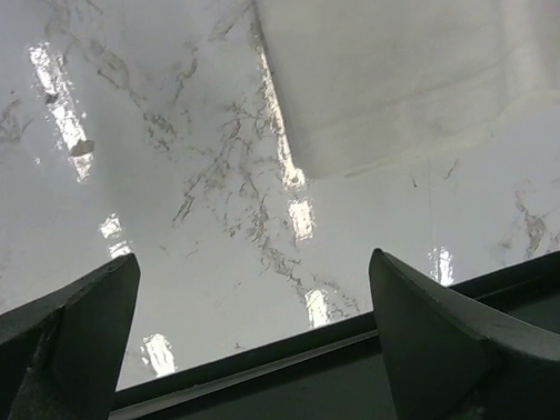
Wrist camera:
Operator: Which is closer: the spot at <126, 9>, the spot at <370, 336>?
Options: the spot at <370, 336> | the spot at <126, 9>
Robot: the spot at <126, 9>
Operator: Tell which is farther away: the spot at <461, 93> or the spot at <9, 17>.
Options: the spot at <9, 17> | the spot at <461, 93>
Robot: the spot at <461, 93>
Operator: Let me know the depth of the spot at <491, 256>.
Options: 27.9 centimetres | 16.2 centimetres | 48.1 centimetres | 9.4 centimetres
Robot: 27.9 centimetres
